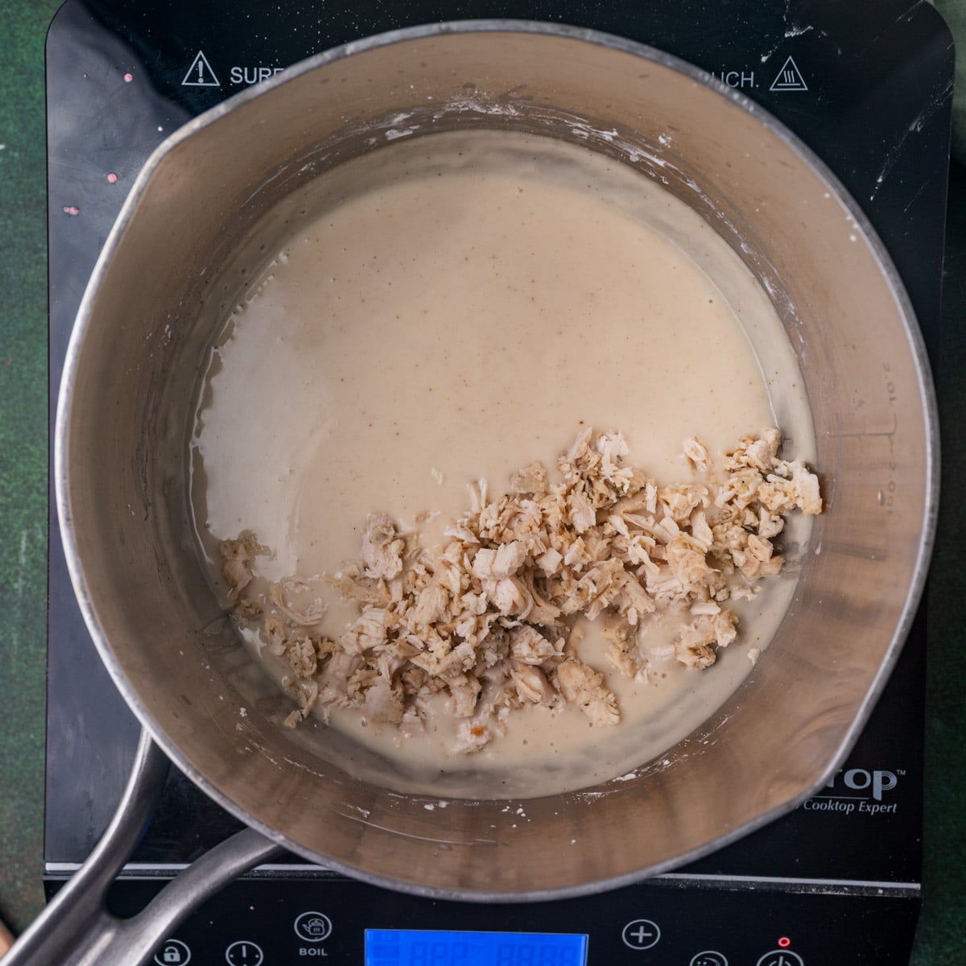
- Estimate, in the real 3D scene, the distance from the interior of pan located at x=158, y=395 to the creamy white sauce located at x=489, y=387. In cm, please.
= 8.9
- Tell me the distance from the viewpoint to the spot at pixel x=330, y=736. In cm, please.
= 32.4
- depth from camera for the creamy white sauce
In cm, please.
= 32.1
